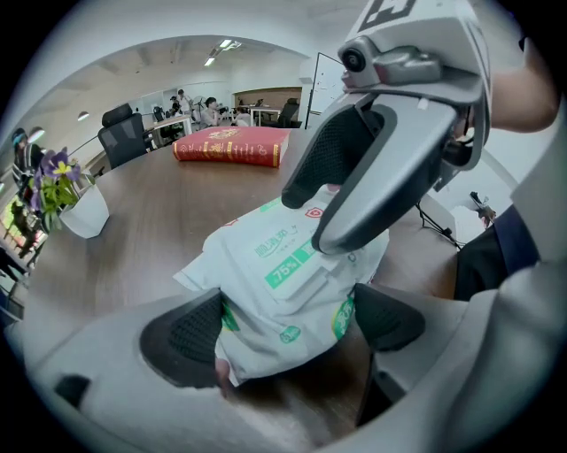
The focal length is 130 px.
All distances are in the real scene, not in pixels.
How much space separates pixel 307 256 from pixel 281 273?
23 mm

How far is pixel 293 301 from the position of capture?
0.249ft

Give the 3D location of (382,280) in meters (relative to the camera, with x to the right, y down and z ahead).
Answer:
(0.106, 0.063, 0.126)

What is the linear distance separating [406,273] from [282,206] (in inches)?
6.94

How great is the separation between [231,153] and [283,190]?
0.649ft

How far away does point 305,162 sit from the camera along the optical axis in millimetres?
122

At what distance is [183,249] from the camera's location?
0.126 metres

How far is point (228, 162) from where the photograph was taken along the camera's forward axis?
268 mm

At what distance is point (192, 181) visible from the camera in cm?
21.5

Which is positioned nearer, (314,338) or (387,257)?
(314,338)

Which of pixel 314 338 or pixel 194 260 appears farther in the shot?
pixel 194 260

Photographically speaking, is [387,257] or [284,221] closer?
[284,221]

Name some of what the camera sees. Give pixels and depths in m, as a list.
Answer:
- wet wipes pack [265,257]: 0.095 m

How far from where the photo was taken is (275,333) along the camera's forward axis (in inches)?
2.59

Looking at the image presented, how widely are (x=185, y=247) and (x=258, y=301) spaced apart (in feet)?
0.368

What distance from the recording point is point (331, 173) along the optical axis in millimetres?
132

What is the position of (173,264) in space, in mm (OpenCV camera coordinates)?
(-121, 42, 113)

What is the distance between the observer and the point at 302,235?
106 mm
